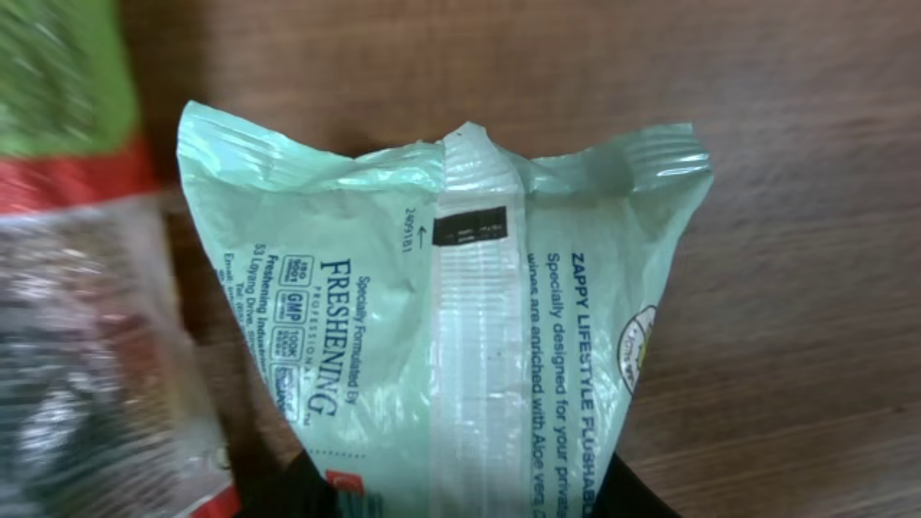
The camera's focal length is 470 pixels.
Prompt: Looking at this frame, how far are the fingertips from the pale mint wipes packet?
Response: around 0.043 m

